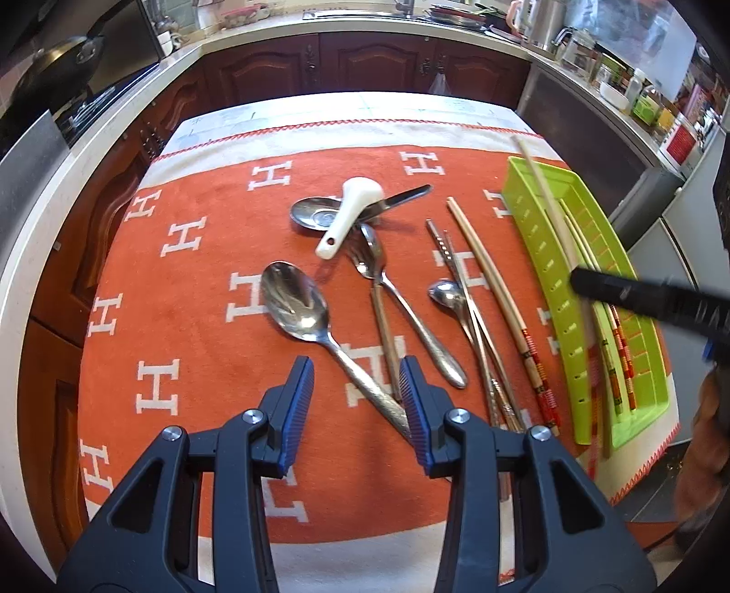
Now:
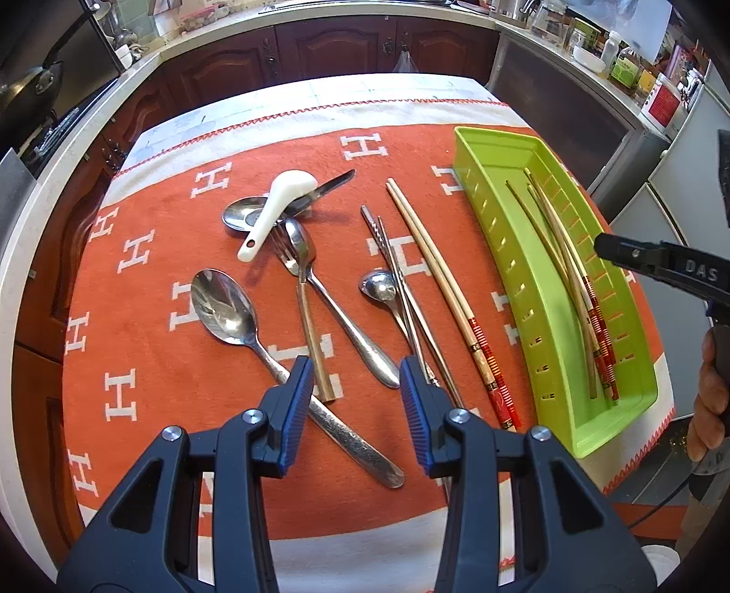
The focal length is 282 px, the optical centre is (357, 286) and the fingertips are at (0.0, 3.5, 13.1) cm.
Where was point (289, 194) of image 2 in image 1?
[364, 199]
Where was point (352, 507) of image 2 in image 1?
[415, 504]
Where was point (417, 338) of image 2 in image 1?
[481, 344]
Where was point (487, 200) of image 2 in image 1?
[538, 225]
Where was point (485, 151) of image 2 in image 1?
[533, 181]
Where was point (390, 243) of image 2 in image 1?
[456, 257]
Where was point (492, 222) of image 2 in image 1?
[540, 246]
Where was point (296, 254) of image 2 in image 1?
[369, 257]
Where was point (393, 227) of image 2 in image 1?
[456, 242]
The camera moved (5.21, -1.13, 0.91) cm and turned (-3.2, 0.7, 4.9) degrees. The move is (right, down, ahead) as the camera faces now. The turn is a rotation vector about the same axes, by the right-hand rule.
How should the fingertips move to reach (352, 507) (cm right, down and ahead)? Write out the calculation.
In image 1: (415, 504)
Lens distortion: too large to triangulate
Depth ≈ 14.1 cm
Right of the camera ≈ -0.3 cm
Down from the camera ≈ 14.3 cm
Offset = (right, down, depth) − fingertips = (-0.3, 14.3, 14.1) − (0.0, 3.5, 13.1) = (-0.3, 10.8, 1.0) cm
Between the fingers? no
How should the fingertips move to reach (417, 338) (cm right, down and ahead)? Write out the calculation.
In image 1: (481, 344)
Lens distortion: too large to triangulate
Depth ≈ 18.7 cm
Right of the camera ≈ 4.1 cm
Down from the camera ≈ 3.6 cm
Offset = (right, down, depth) − fingertips = (4.1, 3.6, 18.7) − (0.0, 3.5, 13.1) = (4.1, 0.1, 5.6) cm
Between the fingers? no
